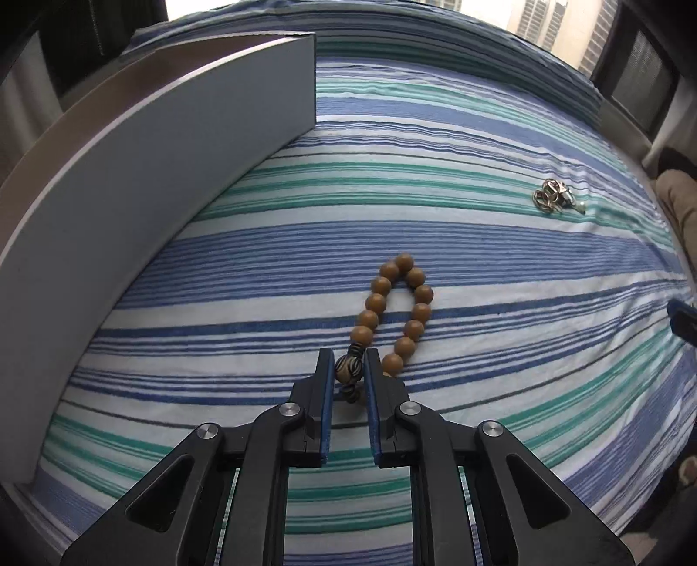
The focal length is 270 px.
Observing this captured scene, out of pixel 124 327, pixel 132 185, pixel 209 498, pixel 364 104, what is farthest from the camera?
pixel 364 104

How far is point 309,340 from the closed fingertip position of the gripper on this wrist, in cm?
2.3

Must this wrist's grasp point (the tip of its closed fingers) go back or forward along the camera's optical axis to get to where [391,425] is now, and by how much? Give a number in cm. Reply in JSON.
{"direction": "back", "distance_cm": 5.9}

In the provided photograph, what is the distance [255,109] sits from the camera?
15.5cm

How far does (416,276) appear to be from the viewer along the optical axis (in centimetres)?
15.1

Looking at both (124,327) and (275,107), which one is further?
(275,107)

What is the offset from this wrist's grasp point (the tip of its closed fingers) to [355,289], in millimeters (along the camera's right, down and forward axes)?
(5, -34, 24)

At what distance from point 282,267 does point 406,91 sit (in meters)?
0.305

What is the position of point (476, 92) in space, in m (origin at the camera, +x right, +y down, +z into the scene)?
(0.217, -0.327, 0.321)

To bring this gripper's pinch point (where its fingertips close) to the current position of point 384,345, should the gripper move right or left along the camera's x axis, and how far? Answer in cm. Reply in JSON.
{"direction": "right", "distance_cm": 2.0}

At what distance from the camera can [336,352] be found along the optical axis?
13.7 cm

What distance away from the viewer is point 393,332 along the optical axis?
0.143 meters

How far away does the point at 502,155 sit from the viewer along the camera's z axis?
0.233 metres

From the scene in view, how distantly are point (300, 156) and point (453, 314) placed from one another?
0.170 metres

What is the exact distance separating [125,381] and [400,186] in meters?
0.238

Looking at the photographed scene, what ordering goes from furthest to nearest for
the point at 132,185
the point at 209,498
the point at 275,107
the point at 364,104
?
the point at 364,104 → the point at 275,107 → the point at 132,185 → the point at 209,498

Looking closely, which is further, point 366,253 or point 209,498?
point 366,253

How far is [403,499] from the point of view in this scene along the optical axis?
10.4 centimetres

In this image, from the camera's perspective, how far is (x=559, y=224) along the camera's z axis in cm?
19.6

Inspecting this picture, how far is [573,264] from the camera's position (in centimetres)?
17.6

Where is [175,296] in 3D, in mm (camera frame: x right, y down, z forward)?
(-107, 6, 144)

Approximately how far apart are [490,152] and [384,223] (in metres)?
0.174

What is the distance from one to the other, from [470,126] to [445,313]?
24.7cm

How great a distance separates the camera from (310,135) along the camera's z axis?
218 mm

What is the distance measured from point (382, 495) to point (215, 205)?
0.706 feet

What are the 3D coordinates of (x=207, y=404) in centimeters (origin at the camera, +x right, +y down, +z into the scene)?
(-7.4, 6.2, 11.9)

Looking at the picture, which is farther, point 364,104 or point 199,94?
point 364,104
